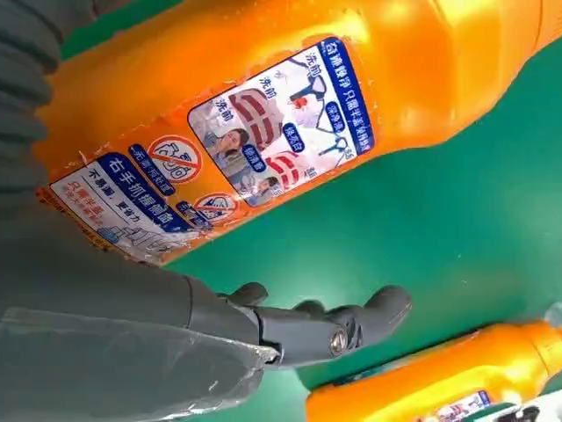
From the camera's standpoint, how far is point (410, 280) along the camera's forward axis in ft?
0.816

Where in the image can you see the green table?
[495, 202]

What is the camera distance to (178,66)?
3.93 inches

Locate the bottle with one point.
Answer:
(284, 105)

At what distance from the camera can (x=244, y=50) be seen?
0.098 metres

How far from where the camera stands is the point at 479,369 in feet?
0.898
